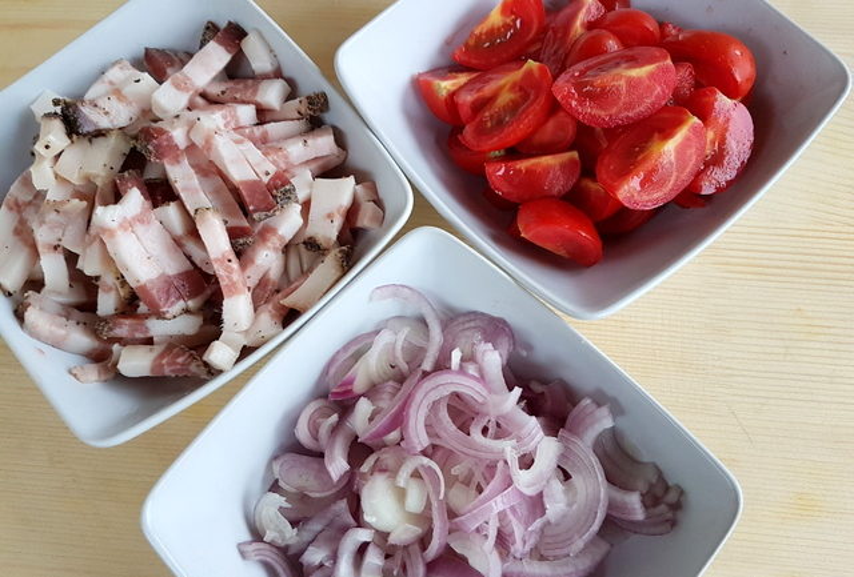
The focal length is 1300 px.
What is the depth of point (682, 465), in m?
0.369
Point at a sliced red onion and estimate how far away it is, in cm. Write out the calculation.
Position in the image: (424, 312)
Edge pixels: (395, 285), (438, 355)
Apparent span = sqrt((438 - 395)**2 + (355 - 285)**2) = 82 px
Actual span ~ 2.4 cm
Distance from the camera = focal length * actual span / apparent span = 1300 * 2.4 / 82 = 38.0 cm
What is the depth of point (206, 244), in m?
0.378
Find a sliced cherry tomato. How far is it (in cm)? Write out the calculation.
Position in the image: (617, 87)
Edge pixels: (558, 100), (675, 72)
Apparent span = sqrt((675 - 558)**2 + (100 - 72)**2) = 120 px
Actual span ~ 3.6 cm
Distance from the camera = focal length * actual span / apparent span = 1300 * 3.6 / 120 = 39.0 cm
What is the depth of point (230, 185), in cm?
39.6
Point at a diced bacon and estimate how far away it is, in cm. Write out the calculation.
Position in the image: (226, 272)
Edge pixels: (207, 209), (244, 329)
Apparent span = sqrt((244 - 207)**2 + (329 - 209)**2) = 126 px
Actual span ~ 3.7 cm
Distance from the camera = focal length * actual span / apparent span = 1300 * 3.7 / 126 = 38.2 cm
